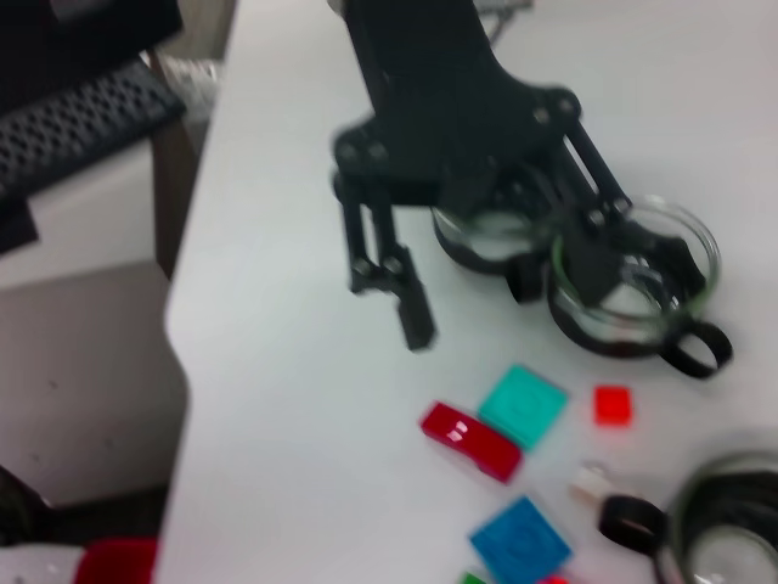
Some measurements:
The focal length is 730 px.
<question>Measuring how far the blue block @ [523, 550] is from the black handle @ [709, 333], with the tape's end hooked on the black handle, which way does the tape run across the photo: right or left?</question>
<answer>Left.</answer>
<question>Is more or less of the black handle found on the photo's right half than on its left half?</question>
<answer>More.</answer>
